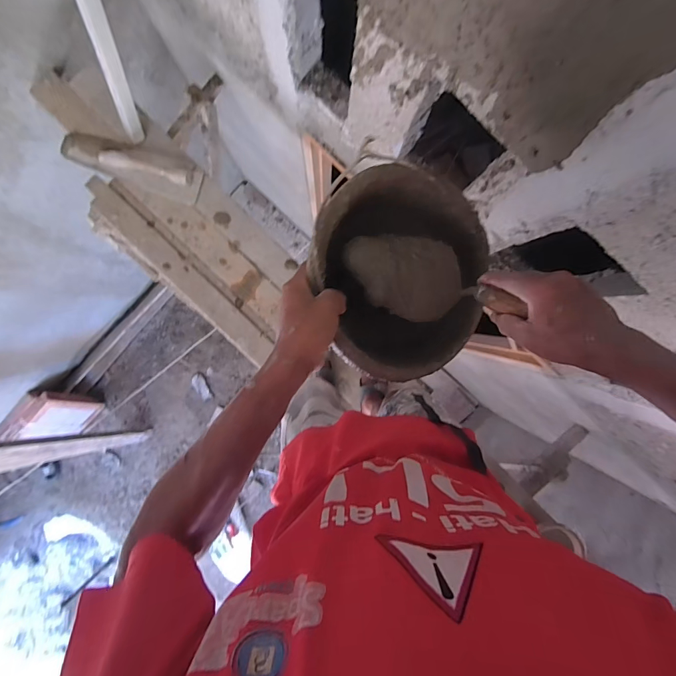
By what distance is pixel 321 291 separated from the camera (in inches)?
16.04

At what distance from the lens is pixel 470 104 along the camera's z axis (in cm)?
59.8

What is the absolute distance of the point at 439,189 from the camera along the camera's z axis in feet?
1.521

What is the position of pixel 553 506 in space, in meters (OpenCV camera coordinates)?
(1.163, 0.908, 2.064)

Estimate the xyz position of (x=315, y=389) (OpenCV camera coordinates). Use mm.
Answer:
(-49, 111, 823)

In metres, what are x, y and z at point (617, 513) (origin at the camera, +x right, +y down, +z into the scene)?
(1.282, 0.809, 1.755)

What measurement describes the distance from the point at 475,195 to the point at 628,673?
760 millimetres

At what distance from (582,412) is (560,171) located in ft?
3.846

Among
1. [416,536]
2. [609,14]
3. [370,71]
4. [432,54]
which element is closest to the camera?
[416,536]

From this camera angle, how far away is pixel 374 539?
26.8 centimetres

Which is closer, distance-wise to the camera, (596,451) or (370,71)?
(370,71)

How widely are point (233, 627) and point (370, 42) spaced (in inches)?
32.21

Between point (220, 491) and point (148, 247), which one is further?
point (148, 247)

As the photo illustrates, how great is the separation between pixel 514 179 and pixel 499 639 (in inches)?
25.37

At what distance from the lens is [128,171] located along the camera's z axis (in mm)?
1384

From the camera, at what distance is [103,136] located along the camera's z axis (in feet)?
4.651

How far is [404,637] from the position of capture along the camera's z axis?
19.8 cm

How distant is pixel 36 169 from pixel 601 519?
3029mm

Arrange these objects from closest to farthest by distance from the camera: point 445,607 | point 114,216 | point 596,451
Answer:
point 445,607 < point 114,216 < point 596,451

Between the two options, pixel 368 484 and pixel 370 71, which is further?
pixel 370 71

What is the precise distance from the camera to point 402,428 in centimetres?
54.6

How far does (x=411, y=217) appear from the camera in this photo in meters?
0.519

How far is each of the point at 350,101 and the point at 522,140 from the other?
18.70 inches
